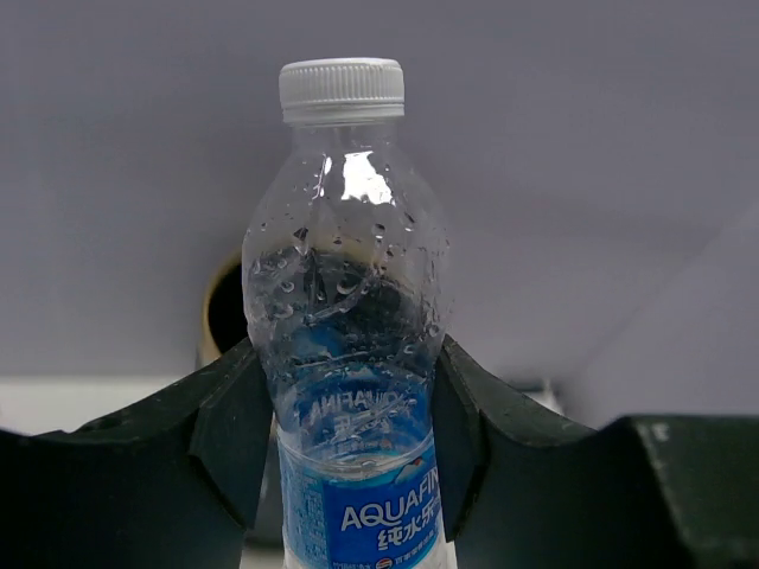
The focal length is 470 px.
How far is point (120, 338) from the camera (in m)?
0.55
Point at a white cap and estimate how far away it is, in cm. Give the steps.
Pixel: (354, 89)
Edges: (280, 91), (403, 91)
Size in pixels = 403 - 280 = 123 px
Actual size ≈ 2.8 cm
Depth = focal length * actual size / size in pixels = 470 * 2.8 / 123 = 10.7 cm
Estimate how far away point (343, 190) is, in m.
0.10
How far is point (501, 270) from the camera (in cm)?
61.1
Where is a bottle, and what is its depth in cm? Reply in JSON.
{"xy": [346, 293], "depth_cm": 10.4}
